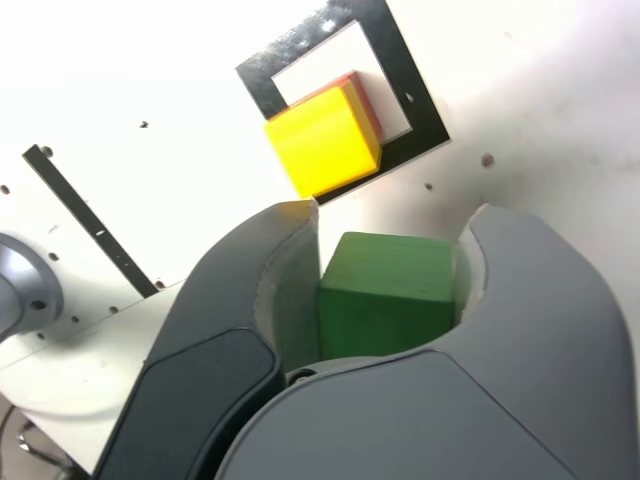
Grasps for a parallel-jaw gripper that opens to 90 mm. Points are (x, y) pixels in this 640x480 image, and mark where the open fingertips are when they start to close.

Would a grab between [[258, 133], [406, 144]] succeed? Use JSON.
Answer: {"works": true}

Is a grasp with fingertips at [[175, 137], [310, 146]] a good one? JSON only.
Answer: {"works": false, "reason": "finger_hits_object"}

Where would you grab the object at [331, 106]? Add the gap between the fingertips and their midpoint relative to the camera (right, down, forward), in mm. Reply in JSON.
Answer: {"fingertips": [[265, 174], [406, 86]], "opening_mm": 87, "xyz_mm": [7, -55, 202]}

